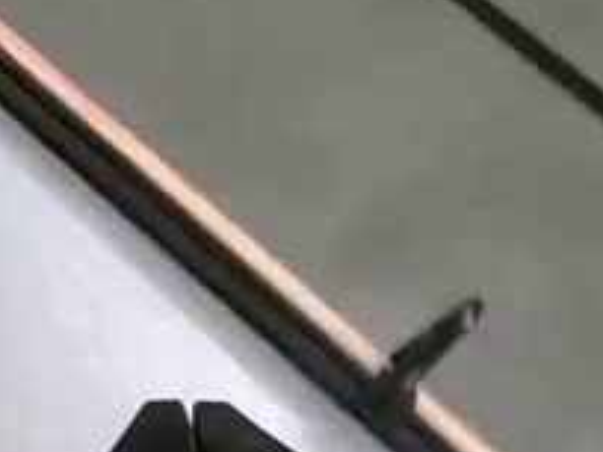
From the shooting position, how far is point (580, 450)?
1627mm

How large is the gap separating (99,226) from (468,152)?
1.37 m

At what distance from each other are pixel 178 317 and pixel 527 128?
147.8cm

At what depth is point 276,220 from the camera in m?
1.62

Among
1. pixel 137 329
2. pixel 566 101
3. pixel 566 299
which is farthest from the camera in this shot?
pixel 566 101

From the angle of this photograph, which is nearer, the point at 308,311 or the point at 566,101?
the point at 308,311

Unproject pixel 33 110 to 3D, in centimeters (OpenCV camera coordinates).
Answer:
(-15.1, -6.5, 53.2)

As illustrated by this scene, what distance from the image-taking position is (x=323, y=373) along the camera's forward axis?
0.53 m

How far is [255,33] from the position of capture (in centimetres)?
178.8

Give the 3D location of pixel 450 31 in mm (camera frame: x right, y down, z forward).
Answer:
(269, -368, 1955)

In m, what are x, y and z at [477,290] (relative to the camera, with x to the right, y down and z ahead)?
(0.281, 0.111, 1.696)

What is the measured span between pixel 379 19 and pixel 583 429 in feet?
2.69

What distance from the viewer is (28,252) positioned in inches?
19.77

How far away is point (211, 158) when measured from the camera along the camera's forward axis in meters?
1.63

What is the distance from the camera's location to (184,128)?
164.0cm

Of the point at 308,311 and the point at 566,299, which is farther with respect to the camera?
the point at 566,299

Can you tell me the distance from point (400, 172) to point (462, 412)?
0.43 m

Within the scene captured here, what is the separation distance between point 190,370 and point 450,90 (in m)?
1.45

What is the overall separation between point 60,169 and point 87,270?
0.06 m

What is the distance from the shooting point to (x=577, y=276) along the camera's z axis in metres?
1.79

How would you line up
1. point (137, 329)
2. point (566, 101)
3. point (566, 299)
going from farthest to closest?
point (566, 101)
point (566, 299)
point (137, 329)

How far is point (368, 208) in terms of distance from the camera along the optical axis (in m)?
1.70
